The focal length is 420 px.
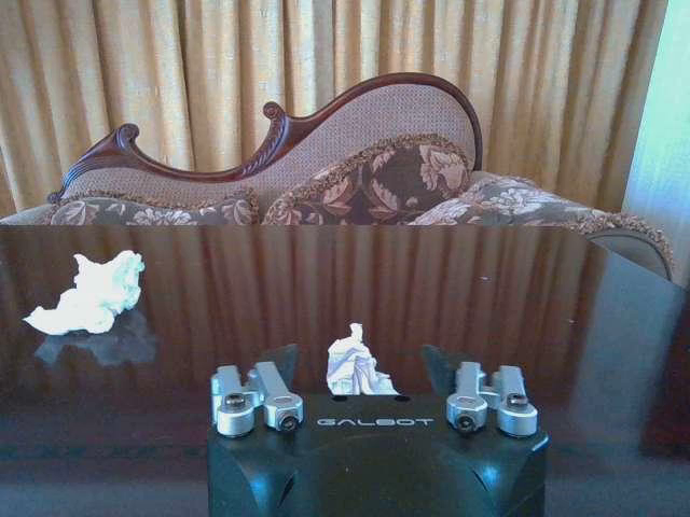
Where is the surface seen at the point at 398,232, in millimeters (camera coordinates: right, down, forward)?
(68, -34, 491)

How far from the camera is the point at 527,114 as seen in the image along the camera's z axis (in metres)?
2.163

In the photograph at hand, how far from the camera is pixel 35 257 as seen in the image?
0.406 meters

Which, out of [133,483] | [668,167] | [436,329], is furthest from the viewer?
[668,167]

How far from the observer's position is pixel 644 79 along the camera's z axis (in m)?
2.093

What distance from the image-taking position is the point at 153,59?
6.580 ft

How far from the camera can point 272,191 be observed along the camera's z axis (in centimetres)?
159.5

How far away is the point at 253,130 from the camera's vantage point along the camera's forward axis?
2.133 m

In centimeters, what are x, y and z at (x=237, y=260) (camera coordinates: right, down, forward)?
(-9.7, -0.1, 39.8)

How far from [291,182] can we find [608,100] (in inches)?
67.82

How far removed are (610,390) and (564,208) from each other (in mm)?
872

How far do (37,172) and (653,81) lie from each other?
2884 millimetres

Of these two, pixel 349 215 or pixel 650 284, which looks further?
pixel 349 215

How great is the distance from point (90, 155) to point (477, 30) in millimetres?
1811

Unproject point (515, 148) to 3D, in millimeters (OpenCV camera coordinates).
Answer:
(928, -597, 2216)

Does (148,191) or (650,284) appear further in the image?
(148,191)

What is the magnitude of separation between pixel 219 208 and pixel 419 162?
70.8 centimetres

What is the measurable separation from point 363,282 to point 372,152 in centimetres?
111.9

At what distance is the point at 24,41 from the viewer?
195.3cm

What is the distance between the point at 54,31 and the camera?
6.363ft

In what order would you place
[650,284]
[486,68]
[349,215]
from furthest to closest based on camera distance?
[486,68] → [349,215] → [650,284]

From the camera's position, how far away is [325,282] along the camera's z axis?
353 millimetres

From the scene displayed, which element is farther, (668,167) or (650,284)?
(668,167)
